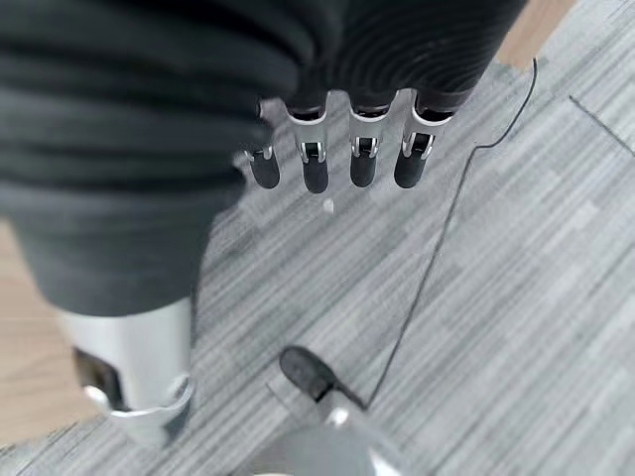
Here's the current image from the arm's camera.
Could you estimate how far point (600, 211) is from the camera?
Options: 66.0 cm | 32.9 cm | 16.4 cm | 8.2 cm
66.0 cm
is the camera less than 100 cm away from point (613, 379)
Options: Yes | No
Yes
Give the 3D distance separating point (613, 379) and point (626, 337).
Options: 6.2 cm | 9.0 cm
9.0 cm
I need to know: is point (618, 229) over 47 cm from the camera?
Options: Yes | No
Yes
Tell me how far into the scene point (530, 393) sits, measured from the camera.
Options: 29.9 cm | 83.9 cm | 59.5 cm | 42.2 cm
59.5 cm
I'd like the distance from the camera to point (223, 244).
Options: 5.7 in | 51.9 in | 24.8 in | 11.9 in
24.8 in
